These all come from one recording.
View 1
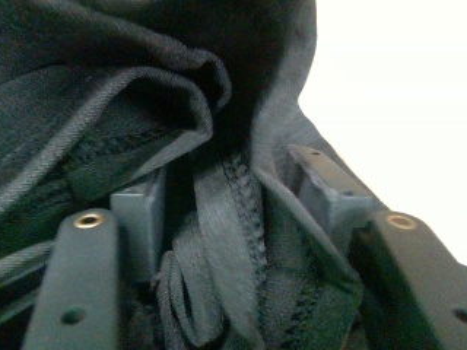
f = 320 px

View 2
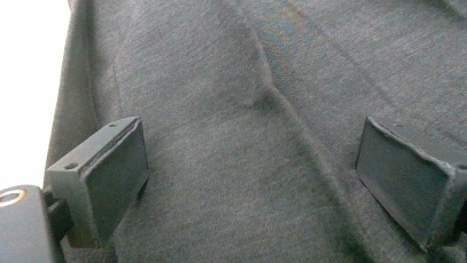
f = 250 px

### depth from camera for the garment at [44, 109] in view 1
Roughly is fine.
0.08 meters from the camera.

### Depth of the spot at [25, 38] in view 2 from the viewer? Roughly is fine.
About 0.17 meters.

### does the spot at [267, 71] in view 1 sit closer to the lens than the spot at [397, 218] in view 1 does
no

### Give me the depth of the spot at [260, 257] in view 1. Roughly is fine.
0.08 meters.

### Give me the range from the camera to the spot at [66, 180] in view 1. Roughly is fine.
The spot at [66, 180] in view 1 sits about 0.08 meters away.

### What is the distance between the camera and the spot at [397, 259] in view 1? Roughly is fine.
Around 0.06 meters.

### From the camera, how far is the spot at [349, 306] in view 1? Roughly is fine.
It's roughly 0.07 meters from the lens.

